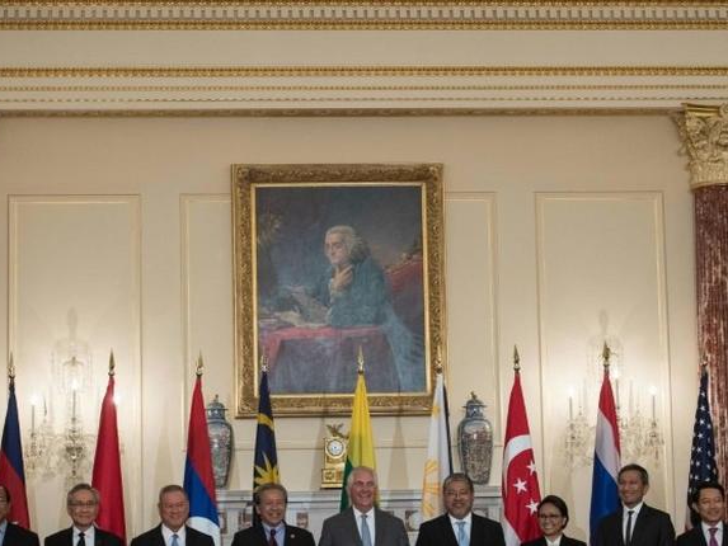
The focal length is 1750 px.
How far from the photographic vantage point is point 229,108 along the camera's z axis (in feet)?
44.6

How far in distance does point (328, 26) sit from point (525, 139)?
1.81 m

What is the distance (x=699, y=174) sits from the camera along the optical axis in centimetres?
1378

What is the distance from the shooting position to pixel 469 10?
13.7 m

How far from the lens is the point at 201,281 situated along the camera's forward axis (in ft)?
44.8

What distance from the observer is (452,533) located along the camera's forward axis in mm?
10710

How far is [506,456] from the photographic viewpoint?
12.6 metres

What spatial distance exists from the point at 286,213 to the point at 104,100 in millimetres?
1660

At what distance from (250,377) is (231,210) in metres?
1.33

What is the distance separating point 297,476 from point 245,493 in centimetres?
48

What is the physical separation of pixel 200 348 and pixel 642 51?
13.7 ft

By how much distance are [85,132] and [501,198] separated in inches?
131

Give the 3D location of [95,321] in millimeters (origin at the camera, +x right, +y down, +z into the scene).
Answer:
(-2083, 380, 13565)

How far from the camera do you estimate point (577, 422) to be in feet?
44.6

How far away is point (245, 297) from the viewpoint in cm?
1356

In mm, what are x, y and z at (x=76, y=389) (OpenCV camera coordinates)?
(-2204, 892, 13401)

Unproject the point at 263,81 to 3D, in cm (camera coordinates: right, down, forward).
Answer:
(-78, -149, 1359)

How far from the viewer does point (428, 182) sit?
1376cm
